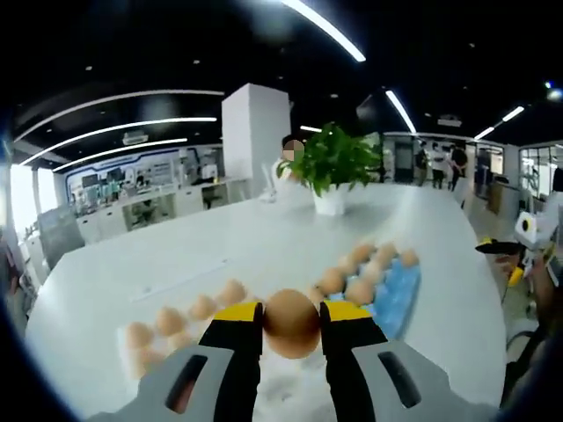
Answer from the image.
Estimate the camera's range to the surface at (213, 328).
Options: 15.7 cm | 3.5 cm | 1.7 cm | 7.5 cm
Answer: 7.5 cm
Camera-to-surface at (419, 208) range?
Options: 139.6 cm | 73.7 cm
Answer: 73.7 cm
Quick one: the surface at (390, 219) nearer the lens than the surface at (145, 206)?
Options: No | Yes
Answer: Yes
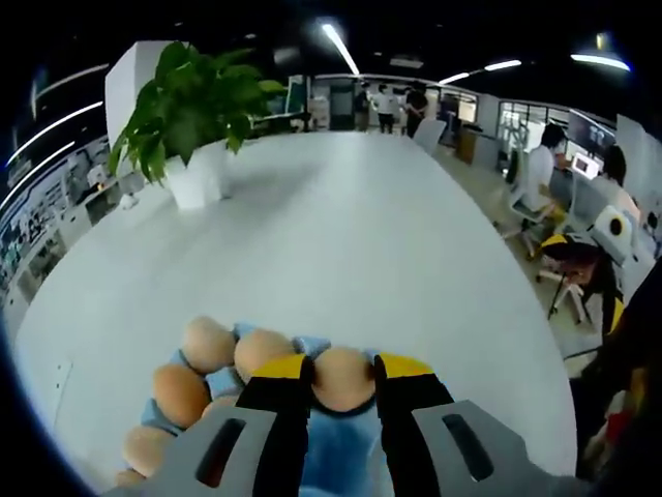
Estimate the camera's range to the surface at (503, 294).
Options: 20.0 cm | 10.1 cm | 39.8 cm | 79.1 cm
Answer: 20.0 cm
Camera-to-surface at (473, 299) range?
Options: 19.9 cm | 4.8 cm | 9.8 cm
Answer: 19.9 cm
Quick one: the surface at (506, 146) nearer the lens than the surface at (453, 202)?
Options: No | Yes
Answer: No
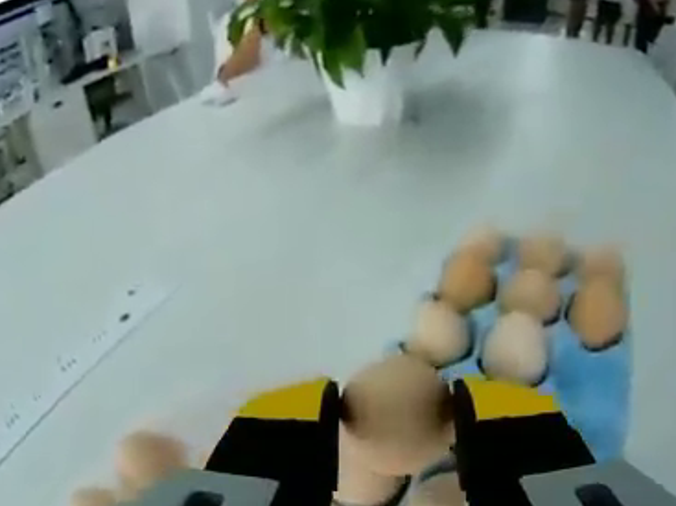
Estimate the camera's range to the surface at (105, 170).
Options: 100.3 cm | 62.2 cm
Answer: 62.2 cm
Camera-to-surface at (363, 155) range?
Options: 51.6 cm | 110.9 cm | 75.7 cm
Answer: 51.6 cm
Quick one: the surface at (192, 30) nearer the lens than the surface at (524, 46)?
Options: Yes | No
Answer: No
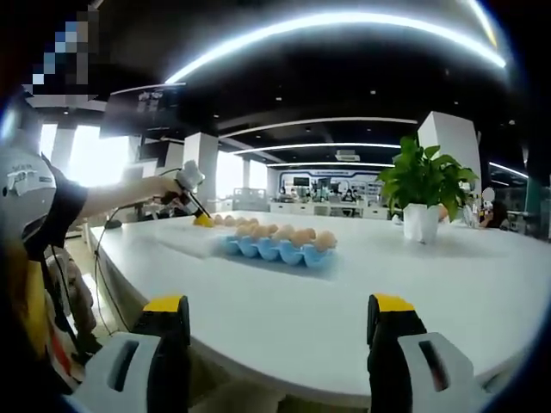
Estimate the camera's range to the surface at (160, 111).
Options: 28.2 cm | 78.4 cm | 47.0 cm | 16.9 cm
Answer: 78.4 cm
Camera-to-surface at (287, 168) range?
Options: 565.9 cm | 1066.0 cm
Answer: 565.9 cm
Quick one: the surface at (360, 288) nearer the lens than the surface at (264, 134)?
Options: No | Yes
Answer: Yes
